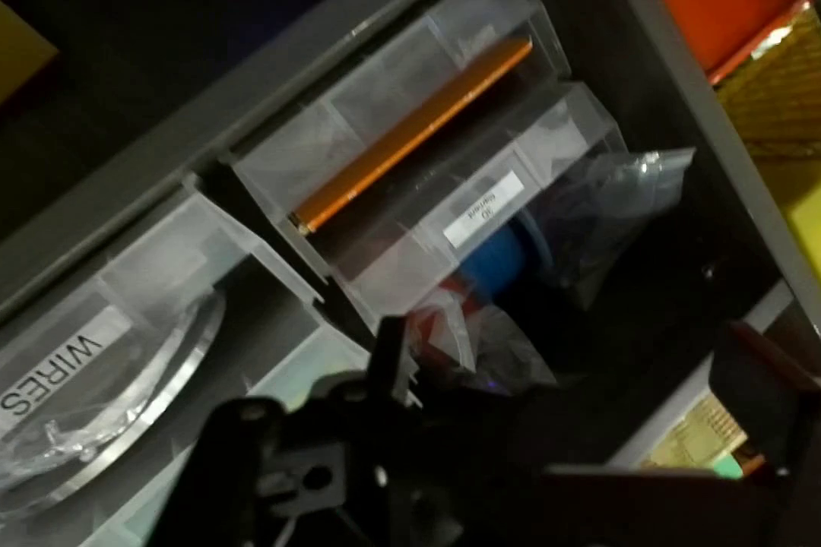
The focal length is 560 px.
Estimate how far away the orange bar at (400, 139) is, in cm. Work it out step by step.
Physical size ≈ 22.9 cm
Endpoints: (297, 225), (527, 36)
Size in pixels = √((527 - 297)² + (225 - 36)²) = 298 px
Distance = focal length · physical size / size in pixels = 560 · 22.9 / 298 = 43.0 cm
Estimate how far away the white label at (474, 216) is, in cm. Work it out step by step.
Physical size ≈ 8.1 cm
Endpoints: (448, 241), (519, 177)
Size in pixels = √((519 - 448)² + (241 - 177)²) = 96 px
Distance = focal length · physical size / size in pixels = 560 · 8.1 / 96 = 47.2 cm
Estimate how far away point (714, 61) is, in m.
0.494
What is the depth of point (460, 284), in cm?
49.1
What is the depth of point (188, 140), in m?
0.311
